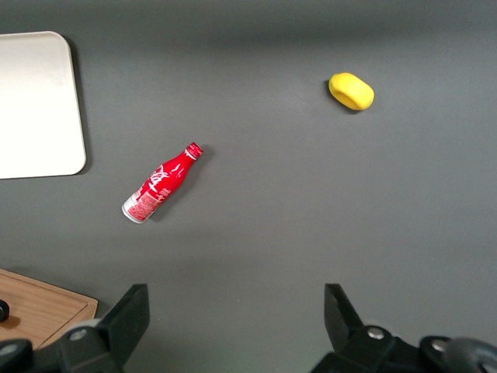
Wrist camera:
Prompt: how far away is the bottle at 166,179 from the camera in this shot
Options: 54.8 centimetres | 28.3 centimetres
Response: 54.8 centimetres

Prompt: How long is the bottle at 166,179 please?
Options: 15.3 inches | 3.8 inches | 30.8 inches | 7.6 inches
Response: 7.6 inches

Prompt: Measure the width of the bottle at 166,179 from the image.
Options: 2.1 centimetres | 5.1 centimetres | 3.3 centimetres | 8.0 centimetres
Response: 5.1 centimetres

